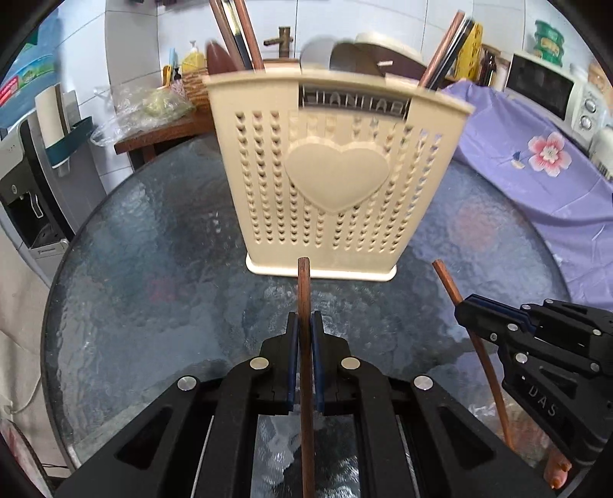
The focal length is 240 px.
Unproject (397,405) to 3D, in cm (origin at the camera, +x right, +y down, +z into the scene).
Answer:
(3.1, 5.0, 6.4)

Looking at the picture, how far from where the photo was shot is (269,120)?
0.329 ft

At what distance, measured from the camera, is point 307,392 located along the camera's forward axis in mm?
108

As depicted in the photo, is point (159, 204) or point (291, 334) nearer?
point (291, 334)

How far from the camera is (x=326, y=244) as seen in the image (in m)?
0.171

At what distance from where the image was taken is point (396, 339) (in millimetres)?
166

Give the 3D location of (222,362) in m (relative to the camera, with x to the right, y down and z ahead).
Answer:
(-0.060, 0.075, 0.150)

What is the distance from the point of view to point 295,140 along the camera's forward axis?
109mm

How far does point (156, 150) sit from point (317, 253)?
0.678m

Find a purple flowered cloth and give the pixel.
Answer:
(536, 153)

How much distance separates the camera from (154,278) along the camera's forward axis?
192 mm

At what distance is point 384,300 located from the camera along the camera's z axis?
0.620 ft

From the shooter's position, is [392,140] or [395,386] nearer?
[395,386]

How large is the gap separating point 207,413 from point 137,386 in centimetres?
12.5

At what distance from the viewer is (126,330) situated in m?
0.155

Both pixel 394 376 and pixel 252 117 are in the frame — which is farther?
pixel 394 376

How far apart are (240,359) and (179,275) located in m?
0.101
